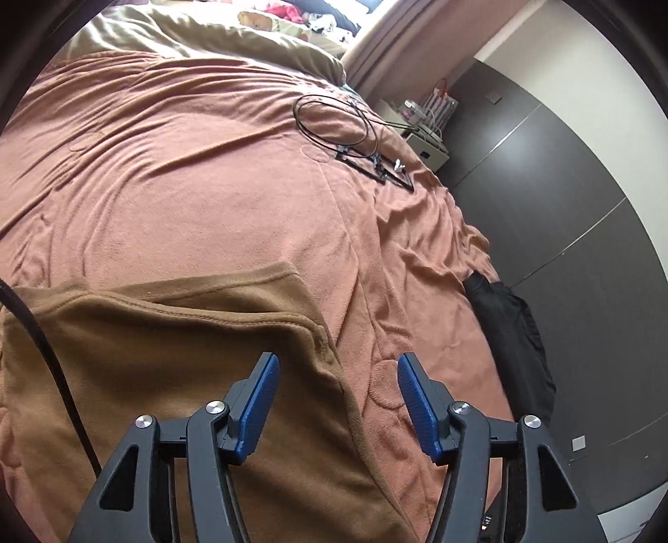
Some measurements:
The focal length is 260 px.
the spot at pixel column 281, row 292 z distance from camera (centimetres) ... 17.8
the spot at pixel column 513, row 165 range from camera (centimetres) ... 105.2
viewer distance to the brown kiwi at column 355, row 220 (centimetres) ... No brown kiwi visible
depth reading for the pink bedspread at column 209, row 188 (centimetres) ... 24.7
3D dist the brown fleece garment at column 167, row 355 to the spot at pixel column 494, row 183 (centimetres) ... 158.7
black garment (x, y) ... column 514, row 334
